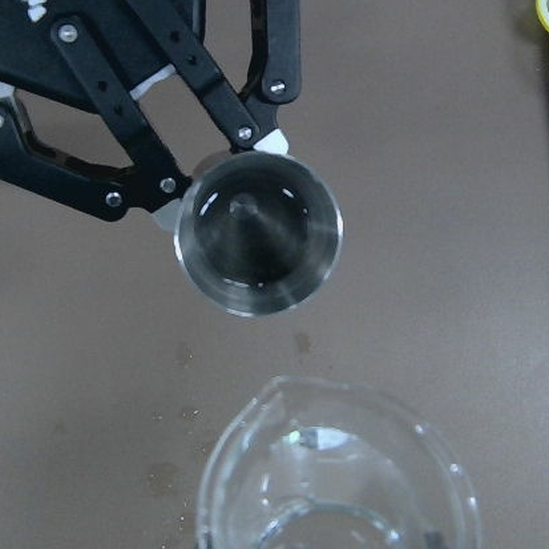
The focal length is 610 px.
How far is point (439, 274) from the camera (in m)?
0.409
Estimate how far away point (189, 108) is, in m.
0.392
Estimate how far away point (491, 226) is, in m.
0.415
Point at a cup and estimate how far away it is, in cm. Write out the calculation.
Pixel: (396, 485)
Edge pixels: (208, 463), (459, 463)
Size in the image = 459 − 208 = 251 px
Real size ≈ 16.5 cm
Distance = focal length × real size ÷ size in the image = 610 × 16.5 ÷ 251 = 40.1 cm
